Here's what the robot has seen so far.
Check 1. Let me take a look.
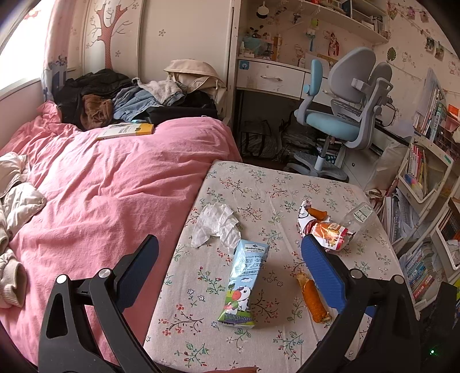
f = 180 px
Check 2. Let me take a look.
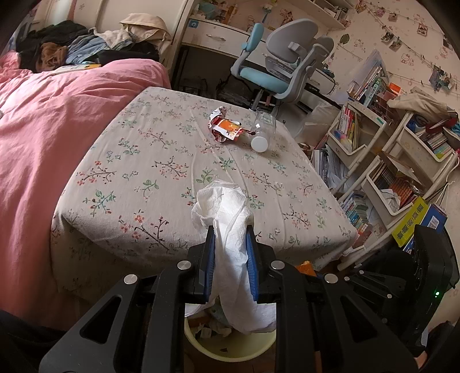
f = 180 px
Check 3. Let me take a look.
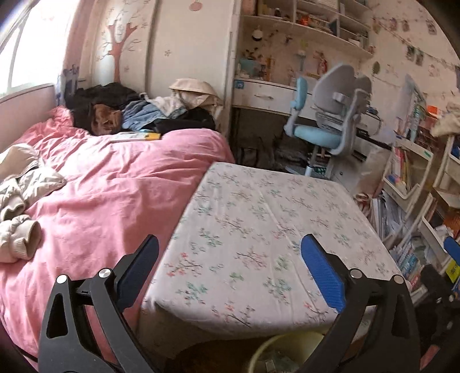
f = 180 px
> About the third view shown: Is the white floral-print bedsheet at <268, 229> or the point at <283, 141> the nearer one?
It's the white floral-print bedsheet at <268, 229>.
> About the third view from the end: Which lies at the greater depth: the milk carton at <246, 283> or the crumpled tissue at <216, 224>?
I think the crumpled tissue.
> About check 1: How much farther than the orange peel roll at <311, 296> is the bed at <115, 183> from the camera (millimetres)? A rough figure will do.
About 128mm further away.
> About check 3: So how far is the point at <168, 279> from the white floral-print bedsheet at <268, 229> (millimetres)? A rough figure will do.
Around 213mm, point to point.
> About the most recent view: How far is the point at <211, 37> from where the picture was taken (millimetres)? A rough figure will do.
Looks like 845mm.
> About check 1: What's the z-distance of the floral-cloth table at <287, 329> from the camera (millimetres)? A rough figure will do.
The camera is 172mm from the floral-cloth table at <287, 329>.
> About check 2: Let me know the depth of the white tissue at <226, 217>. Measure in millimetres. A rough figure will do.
It's about 117mm away.
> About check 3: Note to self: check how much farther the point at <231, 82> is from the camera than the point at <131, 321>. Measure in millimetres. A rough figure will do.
My estimate is 816mm.
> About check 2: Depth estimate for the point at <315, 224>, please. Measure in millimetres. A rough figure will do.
Approximately 267mm.
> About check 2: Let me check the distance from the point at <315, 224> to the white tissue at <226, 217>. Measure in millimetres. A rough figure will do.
214mm or so.
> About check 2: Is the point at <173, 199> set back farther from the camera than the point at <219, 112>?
nope
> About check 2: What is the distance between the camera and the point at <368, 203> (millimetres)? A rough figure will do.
Roughly 780mm.
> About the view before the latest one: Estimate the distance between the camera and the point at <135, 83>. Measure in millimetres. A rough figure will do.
That's 400mm.
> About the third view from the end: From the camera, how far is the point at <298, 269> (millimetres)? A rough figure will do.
About 256mm from the camera.
